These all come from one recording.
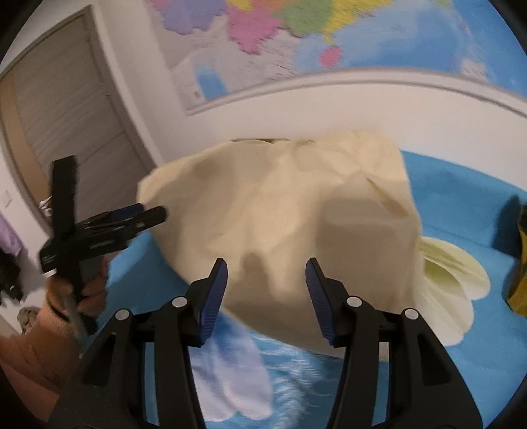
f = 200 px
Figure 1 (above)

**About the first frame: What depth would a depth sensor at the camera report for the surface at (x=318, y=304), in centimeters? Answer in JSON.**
{"answer_cm": 8.7}

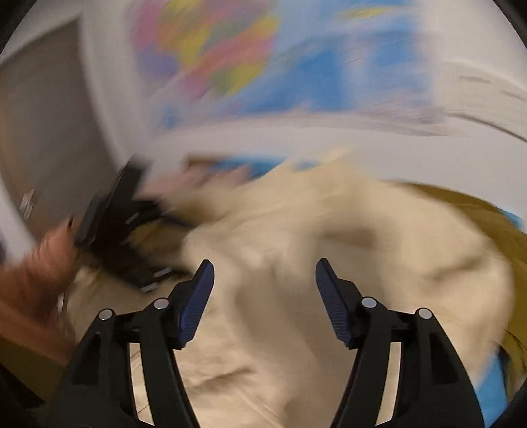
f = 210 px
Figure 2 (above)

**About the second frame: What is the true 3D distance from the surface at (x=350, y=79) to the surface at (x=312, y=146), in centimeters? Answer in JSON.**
{"answer_cm": 14.8}

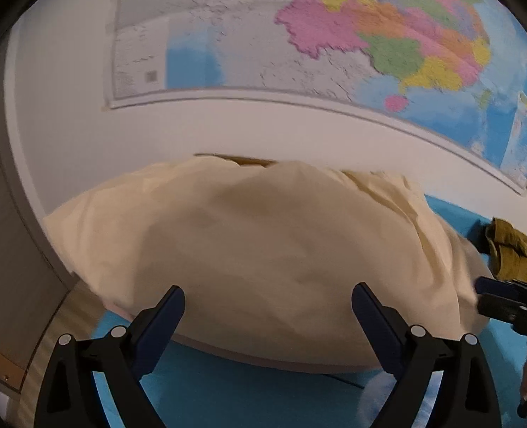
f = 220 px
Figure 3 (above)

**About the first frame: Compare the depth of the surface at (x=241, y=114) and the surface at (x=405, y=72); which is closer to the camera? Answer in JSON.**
{"answer": "surface at (x=405, y=72)"}

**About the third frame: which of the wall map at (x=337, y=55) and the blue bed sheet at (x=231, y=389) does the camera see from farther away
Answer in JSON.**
{"answer": "wall map"}

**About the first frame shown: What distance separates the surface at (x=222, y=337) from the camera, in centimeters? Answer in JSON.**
{"answer_cm": 16.3}

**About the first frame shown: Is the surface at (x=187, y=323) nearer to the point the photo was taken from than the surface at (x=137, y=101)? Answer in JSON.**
{"answer": true}

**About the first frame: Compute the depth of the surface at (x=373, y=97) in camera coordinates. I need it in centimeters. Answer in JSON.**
{"answer_cm": 19.8}

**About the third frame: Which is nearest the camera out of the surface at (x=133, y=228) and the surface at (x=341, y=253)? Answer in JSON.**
{"answer": "surface at (x=341, y=253)"}

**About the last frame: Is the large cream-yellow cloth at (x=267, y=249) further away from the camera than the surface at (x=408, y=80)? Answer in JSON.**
{"answer": false}

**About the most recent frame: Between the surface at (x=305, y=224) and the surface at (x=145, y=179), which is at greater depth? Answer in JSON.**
{"answer": "surface at (x=145, y=179)"}

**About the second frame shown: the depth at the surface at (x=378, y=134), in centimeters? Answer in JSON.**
{"answer_cm": 27.1}

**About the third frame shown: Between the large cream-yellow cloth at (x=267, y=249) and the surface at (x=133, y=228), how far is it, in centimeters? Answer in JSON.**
{"answer_cm": 12.1}

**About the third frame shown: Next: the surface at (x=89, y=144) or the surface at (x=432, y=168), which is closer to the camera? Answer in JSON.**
{"answer": "surface at (x=432, y=168)"}

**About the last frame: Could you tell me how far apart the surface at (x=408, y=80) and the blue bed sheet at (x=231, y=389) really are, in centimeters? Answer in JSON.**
{"answer_cm": 40.3}

